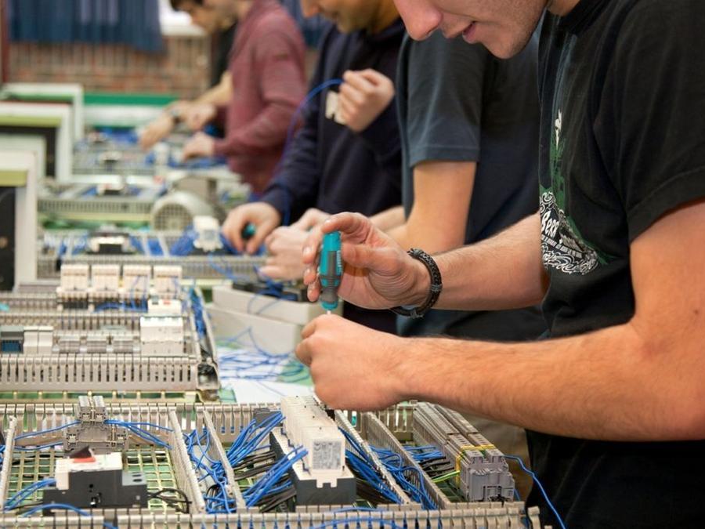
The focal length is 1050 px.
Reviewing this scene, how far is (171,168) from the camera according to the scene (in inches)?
175

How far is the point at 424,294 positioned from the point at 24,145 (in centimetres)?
315

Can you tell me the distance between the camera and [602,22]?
1.03 meters

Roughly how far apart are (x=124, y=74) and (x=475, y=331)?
287 inches

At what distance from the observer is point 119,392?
66.3 inches

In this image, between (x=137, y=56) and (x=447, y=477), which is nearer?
(x=447, y=477)

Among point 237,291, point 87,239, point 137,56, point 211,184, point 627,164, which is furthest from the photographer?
point 137,56

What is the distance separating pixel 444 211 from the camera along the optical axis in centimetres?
172

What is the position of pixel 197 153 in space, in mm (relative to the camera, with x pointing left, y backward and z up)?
(606, -4079, 434)

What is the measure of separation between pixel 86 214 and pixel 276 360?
5.24 feet

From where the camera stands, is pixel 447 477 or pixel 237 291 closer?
pixel 447 477

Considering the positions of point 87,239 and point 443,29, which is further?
point 87,239

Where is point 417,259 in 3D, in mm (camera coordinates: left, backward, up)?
(-86, -1393, 6)

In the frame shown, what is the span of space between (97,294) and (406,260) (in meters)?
0.88

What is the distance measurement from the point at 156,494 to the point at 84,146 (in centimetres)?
412

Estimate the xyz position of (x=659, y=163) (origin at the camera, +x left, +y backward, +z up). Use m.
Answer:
(-0.26, -0.92, 0.09)

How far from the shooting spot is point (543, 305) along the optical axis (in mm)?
1238

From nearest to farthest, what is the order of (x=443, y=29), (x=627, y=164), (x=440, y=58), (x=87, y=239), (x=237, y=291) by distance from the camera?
(x=627, y=164) < (x=443, y=29) < (x=440, y=58) < (x=237, y=291) < (x=87, y=239)

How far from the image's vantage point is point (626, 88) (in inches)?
37.3

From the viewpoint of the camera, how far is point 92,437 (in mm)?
1286

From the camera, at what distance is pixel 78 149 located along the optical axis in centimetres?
488

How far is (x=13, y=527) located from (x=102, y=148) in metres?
4.06

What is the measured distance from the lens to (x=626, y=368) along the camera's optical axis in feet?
3.13
